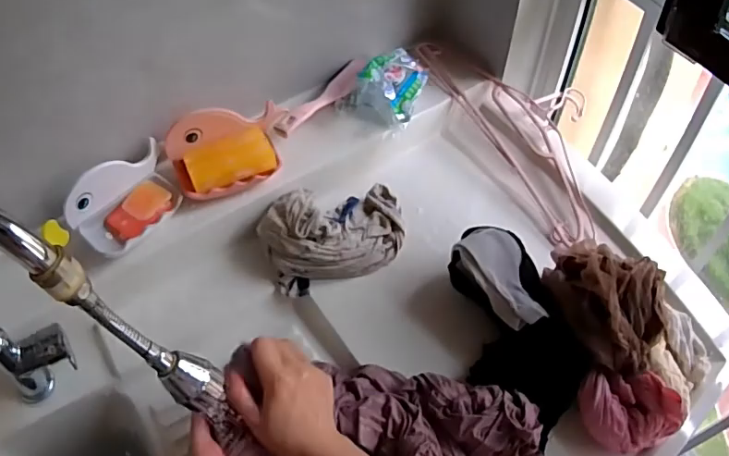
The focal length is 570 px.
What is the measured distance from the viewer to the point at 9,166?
545 mm

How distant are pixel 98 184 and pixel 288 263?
24.2cm

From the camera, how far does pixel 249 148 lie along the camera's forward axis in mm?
672

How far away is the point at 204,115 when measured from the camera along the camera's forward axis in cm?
67.3

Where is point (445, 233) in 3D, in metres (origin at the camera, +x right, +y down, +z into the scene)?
(0.105, 0.006, 0.732)

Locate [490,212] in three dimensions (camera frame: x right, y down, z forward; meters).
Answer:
(0.172, -0.021, 0.762)

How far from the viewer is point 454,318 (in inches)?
25.53

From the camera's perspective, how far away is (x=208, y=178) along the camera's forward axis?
654 mm

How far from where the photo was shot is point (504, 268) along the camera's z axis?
619mm

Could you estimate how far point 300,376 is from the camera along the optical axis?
1.648 ft

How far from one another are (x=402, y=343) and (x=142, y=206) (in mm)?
344

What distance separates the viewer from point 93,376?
61.1 centimetres

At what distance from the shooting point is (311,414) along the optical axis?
0.489m

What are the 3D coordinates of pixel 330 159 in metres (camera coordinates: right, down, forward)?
(-0.043, -0.089, 0.738)
